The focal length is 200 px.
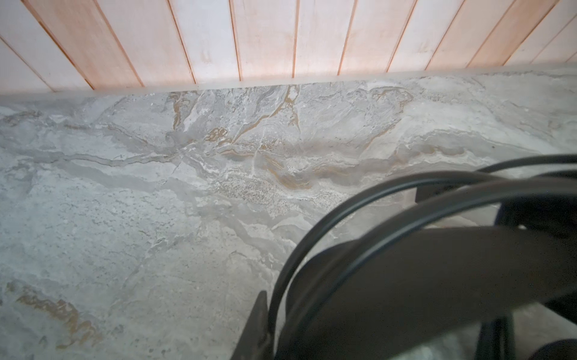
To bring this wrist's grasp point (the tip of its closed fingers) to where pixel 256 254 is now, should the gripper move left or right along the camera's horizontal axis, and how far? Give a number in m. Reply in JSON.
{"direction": "left", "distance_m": 0.021}

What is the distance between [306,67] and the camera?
0.293 m

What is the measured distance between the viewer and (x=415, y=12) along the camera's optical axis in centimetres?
25.5

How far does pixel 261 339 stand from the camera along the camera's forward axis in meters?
0.069

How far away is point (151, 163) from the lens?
202 mm

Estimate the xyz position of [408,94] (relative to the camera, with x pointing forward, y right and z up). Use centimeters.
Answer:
(25.9, 16.1, 11.0)

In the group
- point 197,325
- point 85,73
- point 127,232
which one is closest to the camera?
point 197,325

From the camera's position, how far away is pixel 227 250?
166 millimetres

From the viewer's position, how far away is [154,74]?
0.273m

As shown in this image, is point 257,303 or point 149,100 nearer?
point 257,303

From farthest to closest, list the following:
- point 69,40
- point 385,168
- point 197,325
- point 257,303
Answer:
point 69,40 → point 385,168 → point 197,325 → point 257,303

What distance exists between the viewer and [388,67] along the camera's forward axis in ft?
1.010

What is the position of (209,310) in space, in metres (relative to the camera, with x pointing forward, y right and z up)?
(0.146, -0.053, -0.085)

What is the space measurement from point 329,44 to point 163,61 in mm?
218

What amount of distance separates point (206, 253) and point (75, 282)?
97 mm

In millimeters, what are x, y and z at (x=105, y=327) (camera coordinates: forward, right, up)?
(140, -123, -92)

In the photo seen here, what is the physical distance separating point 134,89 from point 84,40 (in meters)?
0.060

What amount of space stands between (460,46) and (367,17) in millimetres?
161

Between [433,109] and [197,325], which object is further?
[433,109]

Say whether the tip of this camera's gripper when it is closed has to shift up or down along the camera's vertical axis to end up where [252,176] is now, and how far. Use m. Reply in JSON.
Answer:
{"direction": "up", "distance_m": 0.059}

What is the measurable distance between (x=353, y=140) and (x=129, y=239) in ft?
0.751

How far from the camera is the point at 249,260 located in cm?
16.2

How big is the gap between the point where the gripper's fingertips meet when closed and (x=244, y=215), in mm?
95

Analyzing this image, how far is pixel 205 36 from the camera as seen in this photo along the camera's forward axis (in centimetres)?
24.6

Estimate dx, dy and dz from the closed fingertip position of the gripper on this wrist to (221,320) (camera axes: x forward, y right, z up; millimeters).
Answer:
(49, -42, -39)

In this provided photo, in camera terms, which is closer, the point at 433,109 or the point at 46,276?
the point at 46,276

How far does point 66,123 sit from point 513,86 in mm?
553
